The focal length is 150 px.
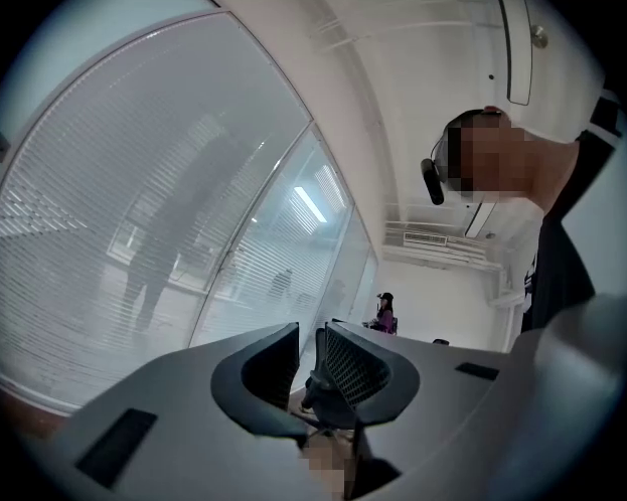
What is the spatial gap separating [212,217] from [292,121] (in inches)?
32.49

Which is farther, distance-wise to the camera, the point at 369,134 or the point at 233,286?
the point at 369,134

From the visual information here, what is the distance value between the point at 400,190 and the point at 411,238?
3.554 ft

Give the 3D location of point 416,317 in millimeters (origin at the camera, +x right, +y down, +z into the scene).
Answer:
(2321, 1512, 2891)

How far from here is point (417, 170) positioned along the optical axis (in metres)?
1.957

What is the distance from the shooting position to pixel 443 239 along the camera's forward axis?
98.89 inches

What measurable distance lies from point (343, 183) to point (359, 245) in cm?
98.8

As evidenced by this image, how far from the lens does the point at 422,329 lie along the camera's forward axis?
271.5 cm

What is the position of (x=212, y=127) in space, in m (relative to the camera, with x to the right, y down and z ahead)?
(-0.454, -0.561, 0.497)

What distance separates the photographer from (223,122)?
0.527m

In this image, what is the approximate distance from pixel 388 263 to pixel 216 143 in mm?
4123

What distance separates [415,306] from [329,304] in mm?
2641

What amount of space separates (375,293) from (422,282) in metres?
1.181

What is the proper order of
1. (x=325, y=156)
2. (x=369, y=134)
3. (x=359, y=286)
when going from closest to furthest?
(x=325, y=156) < (x=369, y=134) < (x=359, y=286)

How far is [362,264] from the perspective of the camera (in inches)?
95.37

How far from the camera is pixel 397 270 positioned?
358.8cm

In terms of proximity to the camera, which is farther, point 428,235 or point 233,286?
point 428,235

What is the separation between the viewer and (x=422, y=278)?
3241 millimetres

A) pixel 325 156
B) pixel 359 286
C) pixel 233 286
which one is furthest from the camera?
pixel 359 286

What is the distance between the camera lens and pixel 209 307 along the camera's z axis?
625mm

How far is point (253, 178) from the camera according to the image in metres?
0.726

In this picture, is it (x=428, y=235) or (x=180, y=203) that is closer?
(x=180, y=203)

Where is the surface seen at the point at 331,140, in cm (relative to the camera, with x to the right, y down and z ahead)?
(16.7, -100.5, 120.0)
